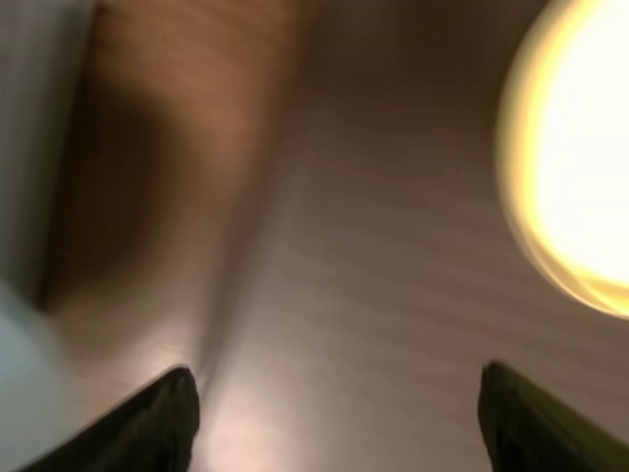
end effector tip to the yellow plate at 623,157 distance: 0.217 m
